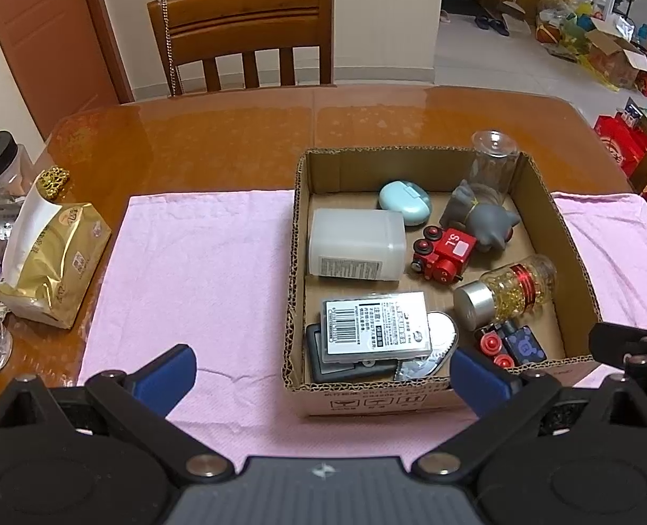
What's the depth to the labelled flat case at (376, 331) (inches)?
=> Roughly 12.0 inches.
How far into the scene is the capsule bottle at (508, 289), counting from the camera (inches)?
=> Looks like 11.7 inches.
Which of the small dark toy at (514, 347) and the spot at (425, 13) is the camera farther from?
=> The spot at (425, 13) is the more distant one.
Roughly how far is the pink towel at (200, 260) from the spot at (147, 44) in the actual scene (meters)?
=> roughly 2.033 meters
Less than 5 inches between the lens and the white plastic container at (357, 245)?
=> no
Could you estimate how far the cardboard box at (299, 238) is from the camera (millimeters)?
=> I'd estimate 324 millimeters.
